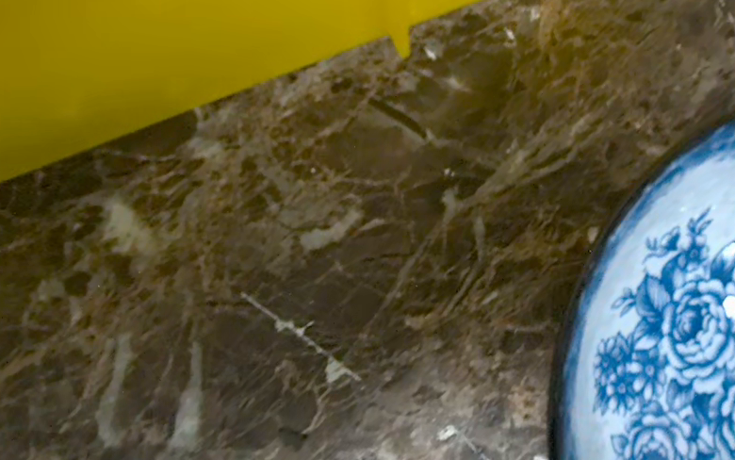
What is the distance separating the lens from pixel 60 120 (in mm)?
144

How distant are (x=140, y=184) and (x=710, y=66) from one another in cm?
15.1

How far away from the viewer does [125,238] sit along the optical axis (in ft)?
0.569

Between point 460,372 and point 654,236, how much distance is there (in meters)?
0.060

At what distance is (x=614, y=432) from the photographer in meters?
0.145

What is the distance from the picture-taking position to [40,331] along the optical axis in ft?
0.573

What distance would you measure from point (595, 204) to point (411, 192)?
49 mm

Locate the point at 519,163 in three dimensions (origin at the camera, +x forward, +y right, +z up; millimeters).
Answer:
(165, 41, 17)

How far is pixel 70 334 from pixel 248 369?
4.0cm

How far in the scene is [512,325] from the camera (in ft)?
0.542

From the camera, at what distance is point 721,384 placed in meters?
0.153

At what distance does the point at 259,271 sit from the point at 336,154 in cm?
3.2

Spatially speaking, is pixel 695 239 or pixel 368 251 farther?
pixel 368 251

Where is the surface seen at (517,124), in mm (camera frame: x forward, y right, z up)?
(165, 40, 26)

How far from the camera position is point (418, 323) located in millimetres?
167

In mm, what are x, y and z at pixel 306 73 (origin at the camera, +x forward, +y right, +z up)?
(170, -13, 38)

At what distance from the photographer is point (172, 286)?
0.172 m

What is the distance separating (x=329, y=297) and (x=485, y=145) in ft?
0.175

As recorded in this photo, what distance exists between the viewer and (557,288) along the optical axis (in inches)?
6.48

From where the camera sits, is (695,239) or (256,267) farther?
(256,267)
